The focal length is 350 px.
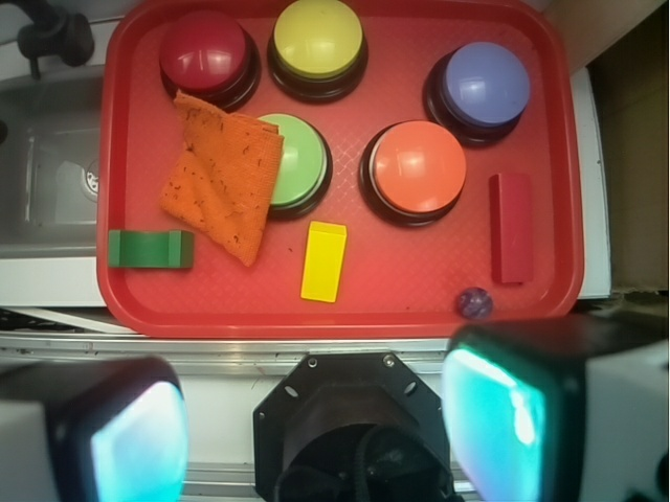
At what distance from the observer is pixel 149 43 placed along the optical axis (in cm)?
29.3

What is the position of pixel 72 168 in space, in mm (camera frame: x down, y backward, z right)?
(-77, -291, -217)

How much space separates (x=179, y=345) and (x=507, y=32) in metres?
0.407

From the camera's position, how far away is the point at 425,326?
279 mm

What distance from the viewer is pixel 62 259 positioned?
11.29 inches

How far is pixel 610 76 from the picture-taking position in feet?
0.994

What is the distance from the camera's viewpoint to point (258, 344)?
0.923ft

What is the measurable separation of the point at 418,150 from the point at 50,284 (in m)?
0.326

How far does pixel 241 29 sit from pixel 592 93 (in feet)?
1.100

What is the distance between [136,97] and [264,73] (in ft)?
0.373

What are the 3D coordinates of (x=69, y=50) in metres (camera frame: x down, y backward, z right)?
(-0.181, -0.278, -0.219)

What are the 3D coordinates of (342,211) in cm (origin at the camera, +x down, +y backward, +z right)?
(-3.8, -29.2, 2.1)

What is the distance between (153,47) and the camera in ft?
0.961

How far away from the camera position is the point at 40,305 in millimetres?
284

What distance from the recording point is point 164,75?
266 millimetres

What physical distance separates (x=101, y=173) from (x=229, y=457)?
260mm

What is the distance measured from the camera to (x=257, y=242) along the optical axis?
0.261 metres

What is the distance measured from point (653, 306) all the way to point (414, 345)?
0.744 feet
